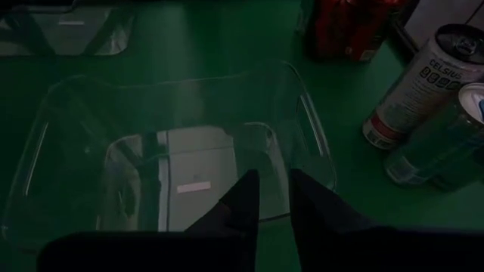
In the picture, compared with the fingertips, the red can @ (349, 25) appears higher.
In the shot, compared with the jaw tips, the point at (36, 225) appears lower.
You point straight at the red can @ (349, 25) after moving 14.6cm to the right and 8.4cm up.
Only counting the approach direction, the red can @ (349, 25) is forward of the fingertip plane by 30.5cm.
